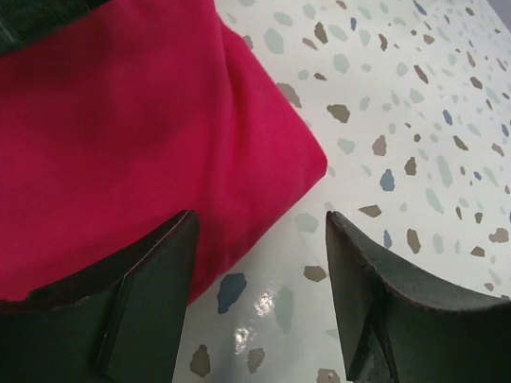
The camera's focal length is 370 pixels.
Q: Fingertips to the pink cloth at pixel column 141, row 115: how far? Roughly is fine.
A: Roughly 67 mm.
